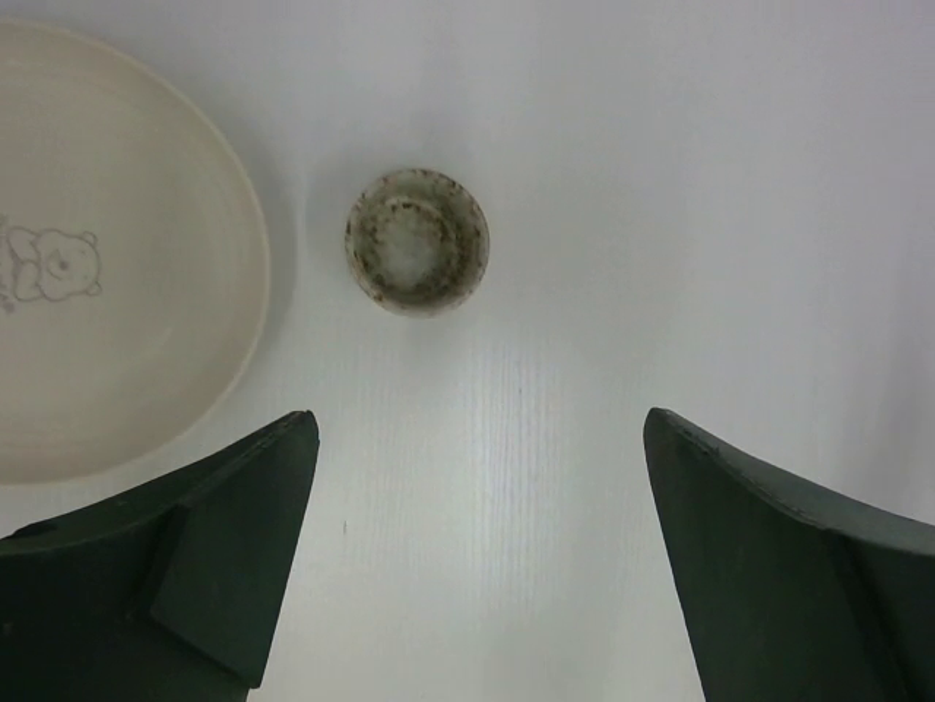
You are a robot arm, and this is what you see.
<question>If this photo were rotated 360 degrees, which side would the bear drawing be on, right or left?
A: left
B: right</question>
<answer>A: left</answer>
<question>Moving sideways at a steady speed, the bear drawing would exit the picture slowest by heading which way, right or left?
A: left
B: right</question>
<answer>B: right</answer>
